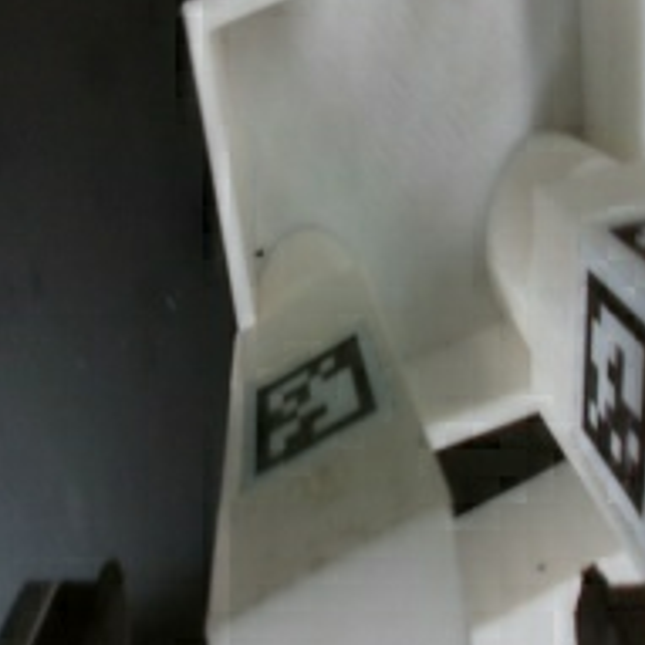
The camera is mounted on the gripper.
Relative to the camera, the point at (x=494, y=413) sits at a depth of 13.9 cm.
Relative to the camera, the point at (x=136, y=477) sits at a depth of 16.1 cm.
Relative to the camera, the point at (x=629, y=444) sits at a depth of 10.1 cm.
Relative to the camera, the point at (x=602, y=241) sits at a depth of 10.7 cm.
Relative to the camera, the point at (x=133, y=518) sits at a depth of 16.4 cm.
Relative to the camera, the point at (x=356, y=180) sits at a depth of 15.1 cm.
